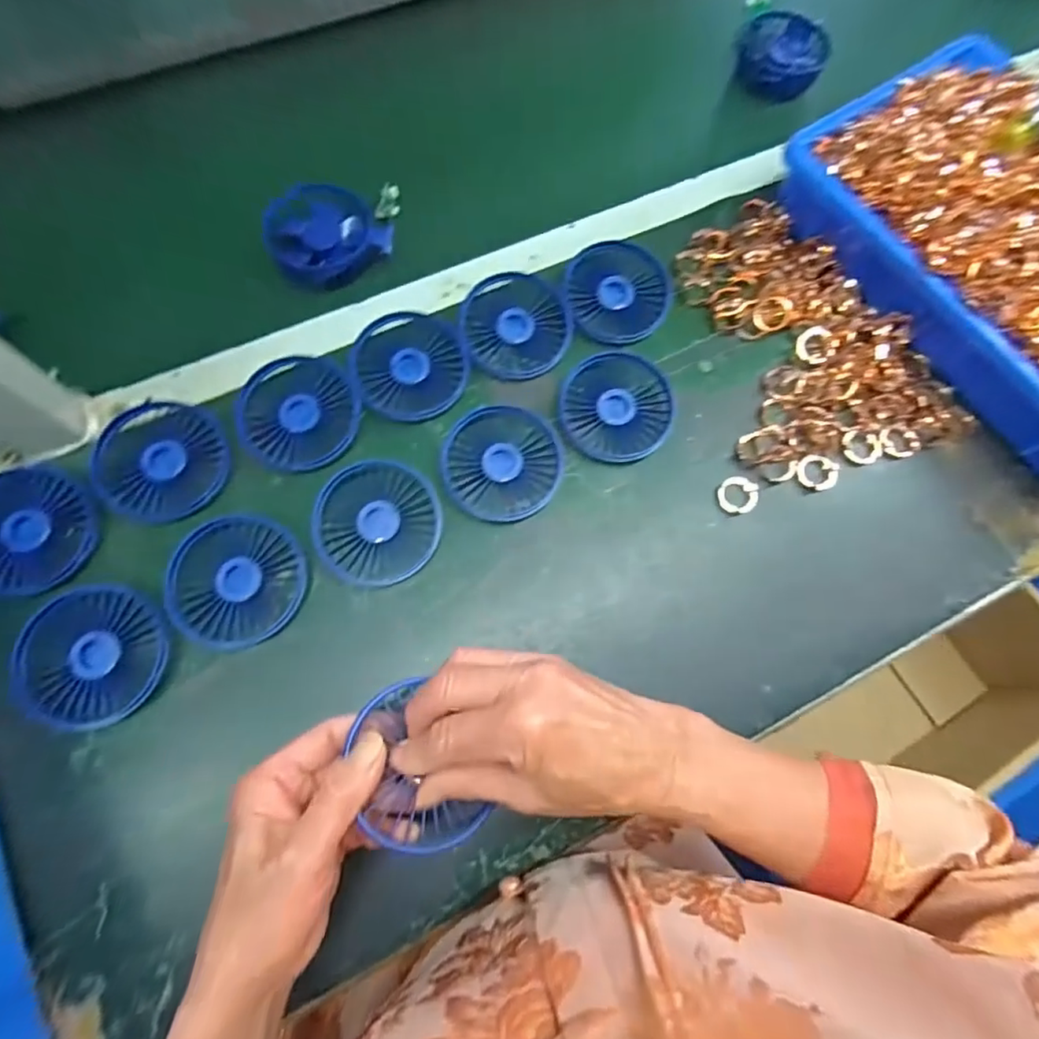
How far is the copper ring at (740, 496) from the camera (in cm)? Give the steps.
Edges: (715, 496), (759, 496)
Physical size ~ 3.3 cm
Apparent size = 759 - 715 = 44 px
Focal length ~ 550 px
Depth = focal length * physical size / apparent size = 550 * 3.3 / 44 = 41.2 cm
